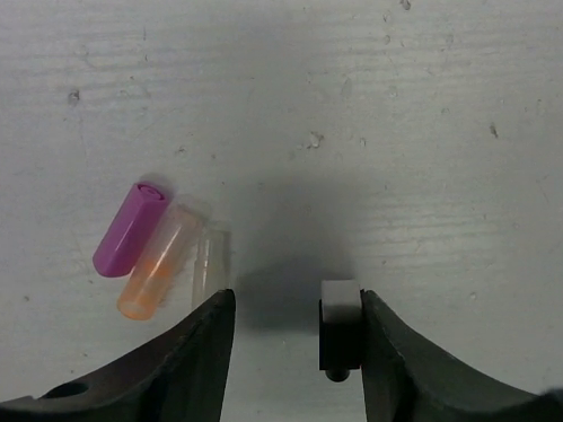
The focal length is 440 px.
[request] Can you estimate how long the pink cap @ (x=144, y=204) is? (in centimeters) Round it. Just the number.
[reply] 3
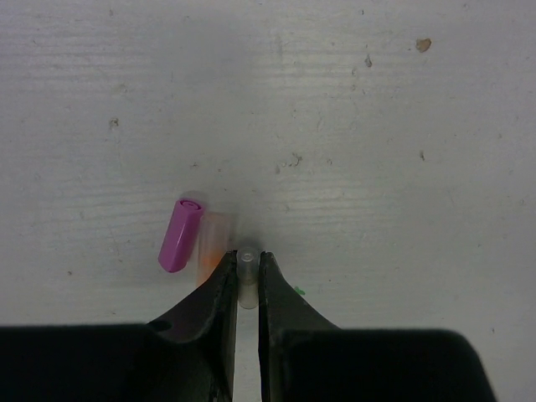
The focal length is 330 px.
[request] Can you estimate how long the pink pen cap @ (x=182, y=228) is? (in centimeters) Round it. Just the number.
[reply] 3
